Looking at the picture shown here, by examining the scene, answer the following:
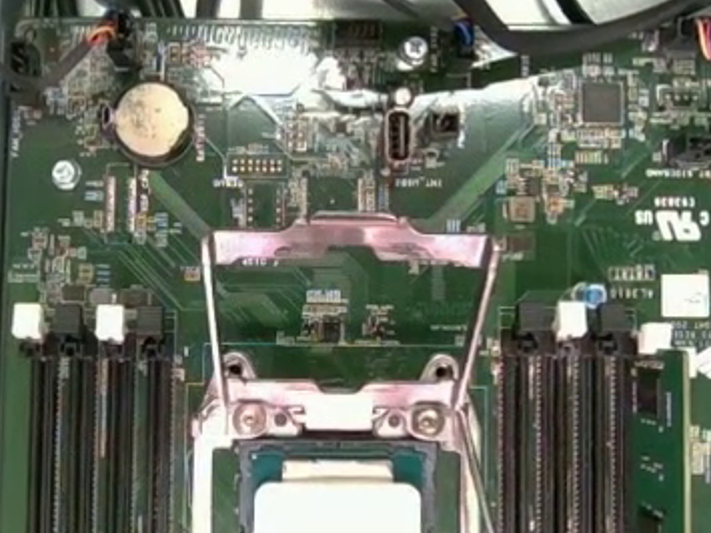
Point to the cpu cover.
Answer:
(349,247)

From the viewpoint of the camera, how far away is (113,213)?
212mm

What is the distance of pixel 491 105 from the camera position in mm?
222

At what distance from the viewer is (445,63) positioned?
22.1 cm

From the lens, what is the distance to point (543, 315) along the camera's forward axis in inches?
8.32

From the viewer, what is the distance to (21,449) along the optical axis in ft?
0.669

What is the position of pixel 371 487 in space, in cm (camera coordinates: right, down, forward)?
(0.4, 5.6, 20.3)

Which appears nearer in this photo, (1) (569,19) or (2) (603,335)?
(2) (603,335)

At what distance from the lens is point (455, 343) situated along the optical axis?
0.215 metres

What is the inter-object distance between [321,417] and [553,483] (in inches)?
2.51

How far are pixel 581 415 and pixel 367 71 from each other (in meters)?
0.109

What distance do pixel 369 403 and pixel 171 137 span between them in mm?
87

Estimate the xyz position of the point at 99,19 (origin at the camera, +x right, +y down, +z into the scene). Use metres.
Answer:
(-0.071, -0.068, 0.215)

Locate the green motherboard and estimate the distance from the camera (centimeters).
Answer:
(609,169), 22.2 centimeters

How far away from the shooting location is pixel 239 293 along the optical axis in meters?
0.212

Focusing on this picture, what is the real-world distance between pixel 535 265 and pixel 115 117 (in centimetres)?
11.9

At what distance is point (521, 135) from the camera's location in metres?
0.221
